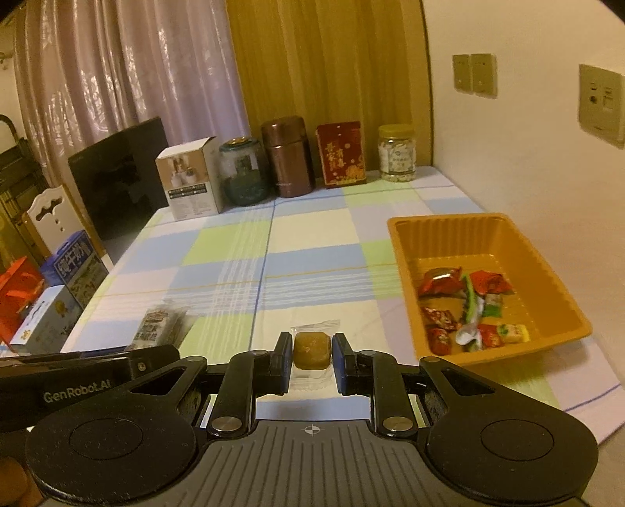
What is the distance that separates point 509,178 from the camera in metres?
0.43

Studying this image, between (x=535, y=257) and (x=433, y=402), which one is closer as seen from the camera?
(x=433, y=402)

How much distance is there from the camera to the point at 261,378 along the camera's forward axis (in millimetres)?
87

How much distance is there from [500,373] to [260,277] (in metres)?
0.38

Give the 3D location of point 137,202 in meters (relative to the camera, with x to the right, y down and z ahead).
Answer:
(-0.603, -0.238, 0.874)

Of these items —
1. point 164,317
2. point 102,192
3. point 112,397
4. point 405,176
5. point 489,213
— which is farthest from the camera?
point 102,192

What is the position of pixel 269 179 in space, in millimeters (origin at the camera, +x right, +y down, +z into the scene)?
(-107, -235, 729)

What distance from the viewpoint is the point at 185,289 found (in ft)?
1.58

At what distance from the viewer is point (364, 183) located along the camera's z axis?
722 millimetres

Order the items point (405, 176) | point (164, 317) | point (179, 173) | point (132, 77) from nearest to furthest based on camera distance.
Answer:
point (164, 317) < point (179, 173) < point (405, 176) < point (132, 77)

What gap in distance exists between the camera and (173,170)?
2.083ft

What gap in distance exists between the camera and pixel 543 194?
1.123 feet

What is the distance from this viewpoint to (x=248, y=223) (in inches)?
25.71

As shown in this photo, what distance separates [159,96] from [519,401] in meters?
1.87

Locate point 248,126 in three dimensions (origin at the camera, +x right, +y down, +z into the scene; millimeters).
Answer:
(-166, -388, 705)

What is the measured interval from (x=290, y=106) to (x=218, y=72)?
37.14 inches

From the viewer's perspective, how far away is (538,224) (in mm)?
371

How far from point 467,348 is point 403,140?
545 mm

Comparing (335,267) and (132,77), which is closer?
(335,267)

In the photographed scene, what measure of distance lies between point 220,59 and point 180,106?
1.149ft

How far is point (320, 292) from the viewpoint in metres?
0.43

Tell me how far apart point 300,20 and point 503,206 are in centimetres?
64.3

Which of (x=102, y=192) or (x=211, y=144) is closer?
(x=211, y=144)
